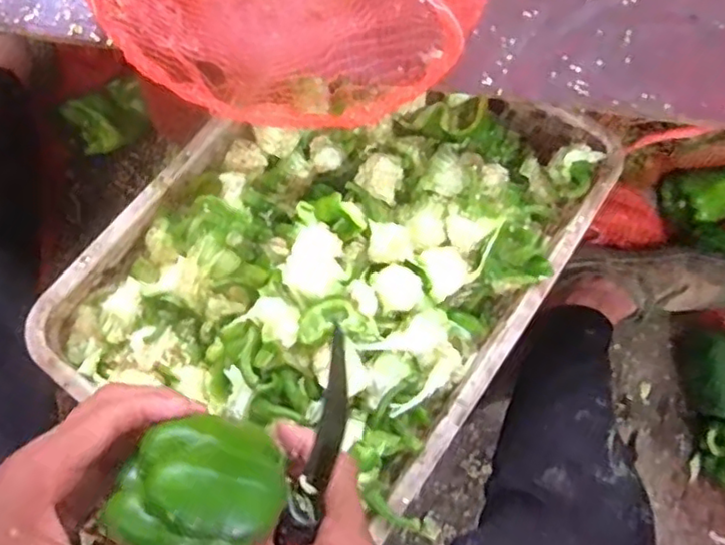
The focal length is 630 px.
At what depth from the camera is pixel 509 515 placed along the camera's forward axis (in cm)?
55.2

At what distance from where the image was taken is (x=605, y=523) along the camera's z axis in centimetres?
55.5

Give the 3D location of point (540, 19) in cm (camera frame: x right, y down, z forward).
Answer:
(17.0, -24.5, 60.1)

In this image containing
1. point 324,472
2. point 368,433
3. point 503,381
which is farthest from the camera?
point 503,381

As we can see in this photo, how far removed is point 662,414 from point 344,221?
1.823ft

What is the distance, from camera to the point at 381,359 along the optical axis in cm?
57.4

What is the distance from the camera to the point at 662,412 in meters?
0.892

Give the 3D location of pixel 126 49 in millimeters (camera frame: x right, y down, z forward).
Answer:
(-212, -200, 528)

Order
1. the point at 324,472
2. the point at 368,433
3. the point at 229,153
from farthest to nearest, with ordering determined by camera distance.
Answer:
the point at 229,153, the point at 368,433, the point at 324,472

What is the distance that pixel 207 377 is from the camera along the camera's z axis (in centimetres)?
54.0

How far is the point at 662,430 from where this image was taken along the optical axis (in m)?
0.885

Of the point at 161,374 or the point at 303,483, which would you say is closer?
the point at 303,483

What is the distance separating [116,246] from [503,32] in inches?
16.52

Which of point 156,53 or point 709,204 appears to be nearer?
point 156,53

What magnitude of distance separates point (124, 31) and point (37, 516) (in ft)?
1.369

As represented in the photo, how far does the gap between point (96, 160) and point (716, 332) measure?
2.903 ft

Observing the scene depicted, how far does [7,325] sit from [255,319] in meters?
0.239

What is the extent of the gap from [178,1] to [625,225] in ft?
2.069

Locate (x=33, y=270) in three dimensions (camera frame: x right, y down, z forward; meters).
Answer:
(-0.362, -0.002, 0.662)

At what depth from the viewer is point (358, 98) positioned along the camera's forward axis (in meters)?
0.566

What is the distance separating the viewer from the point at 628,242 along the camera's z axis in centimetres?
86.7

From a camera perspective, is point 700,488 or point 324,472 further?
point 700,488

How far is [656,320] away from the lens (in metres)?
0.897
